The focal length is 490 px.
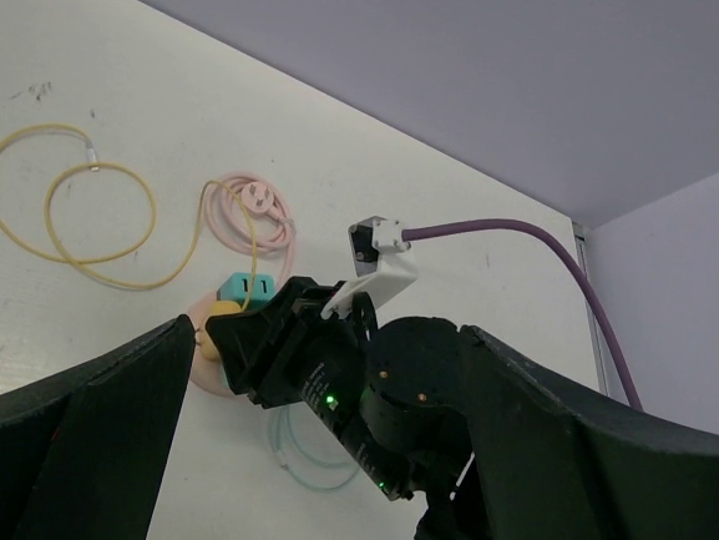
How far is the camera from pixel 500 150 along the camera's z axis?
30.71 inches

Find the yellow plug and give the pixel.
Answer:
(226, 307)

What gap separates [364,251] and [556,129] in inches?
20.85

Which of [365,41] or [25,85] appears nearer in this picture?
[25,85]

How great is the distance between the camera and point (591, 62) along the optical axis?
61.8cm

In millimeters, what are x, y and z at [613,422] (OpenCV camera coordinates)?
(41, 24, 79)

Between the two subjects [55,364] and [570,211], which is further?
[570,211]

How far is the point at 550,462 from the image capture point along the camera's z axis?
0.08m

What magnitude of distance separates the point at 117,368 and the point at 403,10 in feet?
1.87

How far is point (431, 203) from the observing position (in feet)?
2.39

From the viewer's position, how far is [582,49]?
1.971 feet

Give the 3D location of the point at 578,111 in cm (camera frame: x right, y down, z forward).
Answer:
(31.0, -22.4, 69.7)

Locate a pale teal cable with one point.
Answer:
(285,462)

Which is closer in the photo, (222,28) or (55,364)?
(55,364)

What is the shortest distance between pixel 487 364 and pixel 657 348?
852mm

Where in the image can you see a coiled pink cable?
[253,217]

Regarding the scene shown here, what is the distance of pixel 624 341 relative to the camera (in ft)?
2.86

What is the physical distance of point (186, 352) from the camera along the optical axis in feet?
0.47

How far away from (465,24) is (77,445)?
61.1 cm

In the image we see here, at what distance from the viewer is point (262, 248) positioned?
1.779 feet
